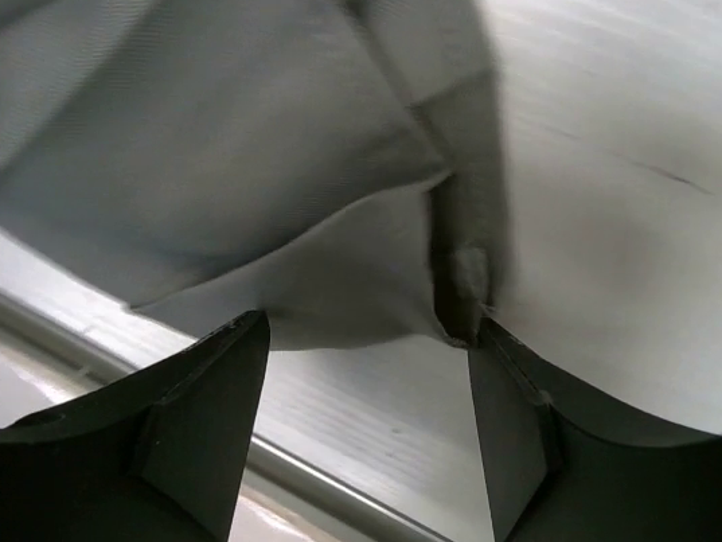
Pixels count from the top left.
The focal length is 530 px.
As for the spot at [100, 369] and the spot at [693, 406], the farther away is the spot at [100, 369].
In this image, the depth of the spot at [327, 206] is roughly 14.6 cm.
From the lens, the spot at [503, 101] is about 11.9 cm away.
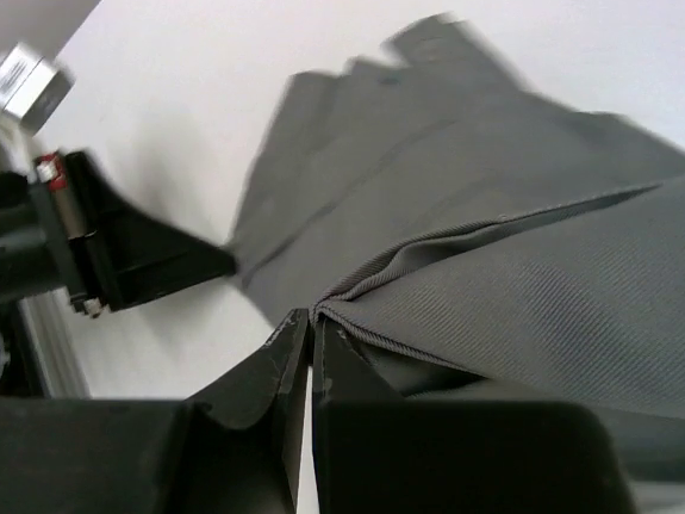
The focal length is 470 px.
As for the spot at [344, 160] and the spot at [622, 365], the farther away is the spot at [344, 160].
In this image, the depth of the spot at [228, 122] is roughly 37.3 cm.
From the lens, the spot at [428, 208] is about 27.1 cm away.
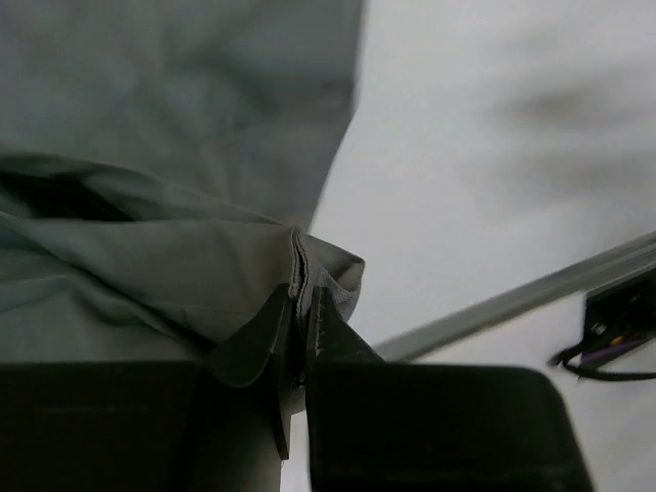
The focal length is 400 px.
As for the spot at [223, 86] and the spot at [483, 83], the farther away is the spot at [483, 83].
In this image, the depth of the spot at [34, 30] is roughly 22.7 cm.
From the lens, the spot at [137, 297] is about 21.5 cm away.
